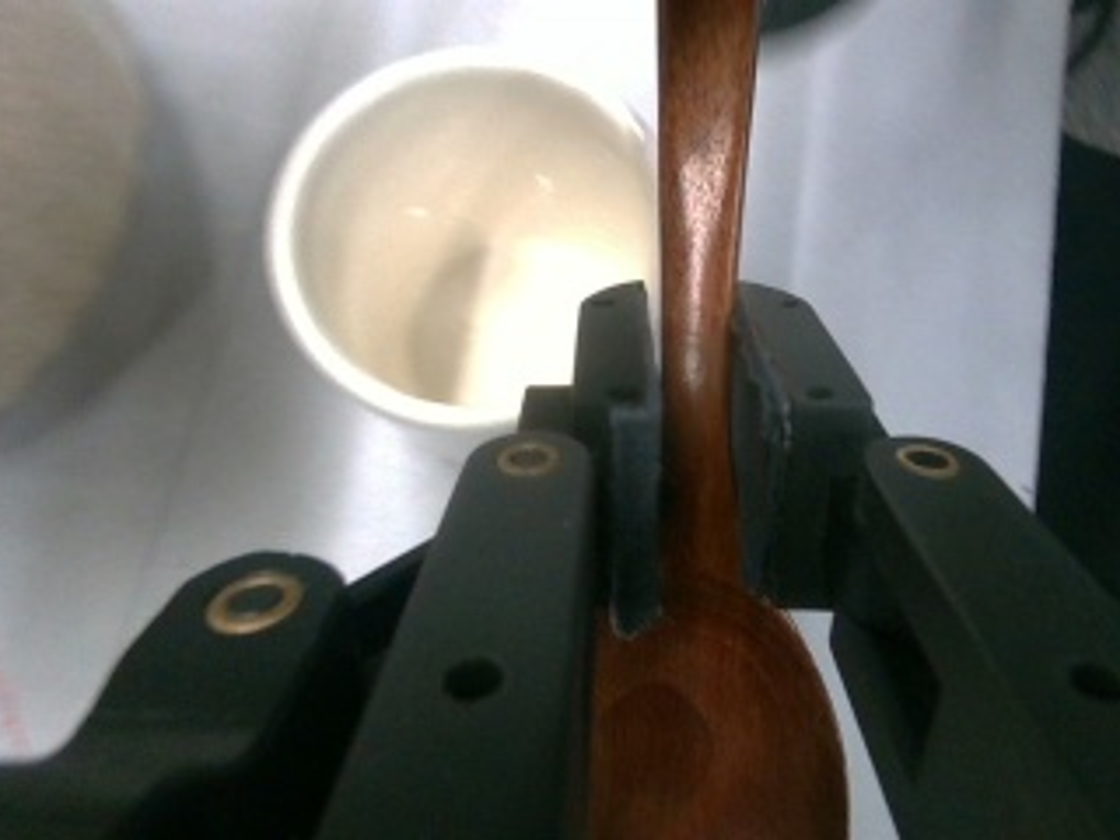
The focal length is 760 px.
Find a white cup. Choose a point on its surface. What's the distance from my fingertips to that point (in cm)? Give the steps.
Where the fingertips would meet: at (667, 387), depth ≈ 10.8 cm
White cup: at (453, 246), depth ≈ 15.9 cm
Ahead = object depth - fingertip depth = 15.9 - 10.8 = 5.1 cm
Right of the fingertips ≈ -4.3 cm
Down from the fingertips ≈ -3.2 cm
Distance = √(ahead² + right² + down²) = √(5.1² + (-4.3)² + (-3.2)²) = 7.4 cm
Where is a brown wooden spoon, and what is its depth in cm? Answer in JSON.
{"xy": [705, 264], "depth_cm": 9.7}
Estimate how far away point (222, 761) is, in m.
0.047
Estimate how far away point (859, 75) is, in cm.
20.7
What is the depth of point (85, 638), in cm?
16.6
